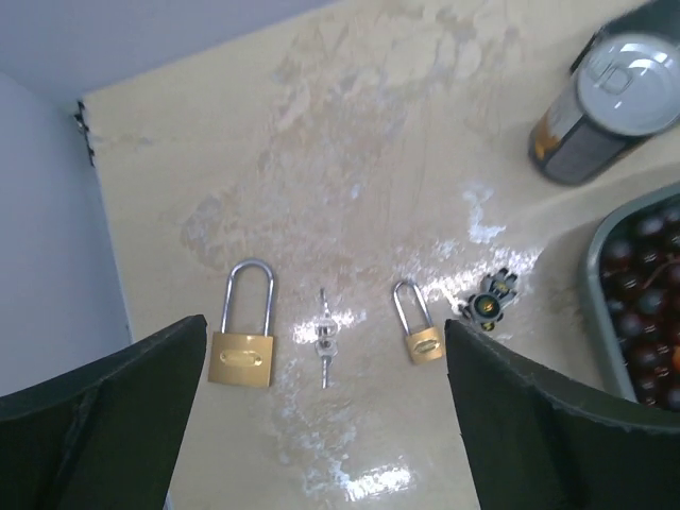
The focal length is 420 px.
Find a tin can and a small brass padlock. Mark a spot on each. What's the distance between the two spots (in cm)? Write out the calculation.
Tin can: pixel (619, 100), depth: about 27.9 cm
Small brass padlock: pixel (241, 356), depth: about 36.7 cm
Offset across the image: about 34.0 cm
Depth offset = 36.7 - 27.9 = 8.8 cm
Distance = sqrt(offset across the image^2 + depth offset^2) = sqrt(34.0^2 + 8.8^2) = 35.1 cm
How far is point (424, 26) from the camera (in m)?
0.42
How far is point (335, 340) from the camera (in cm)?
37.6
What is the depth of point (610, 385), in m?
0.32
